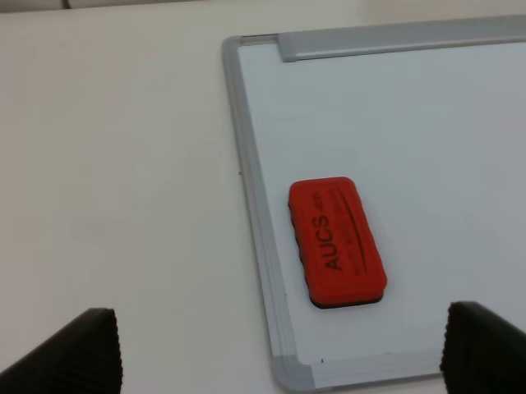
<question>How long do you think the eraser located at <337, 243> is?</question>
<answer>Approximately 4.4 inches.</answer>
<question>will need to grip the eraser located at <337, 243>, how wide is it</question>
<answer>It's about 2.4 inches across.</answer>
<question>Camera distance of the eraser located at <337, 243>?</question>
<answer>15.6 inches from the camera.</answer>
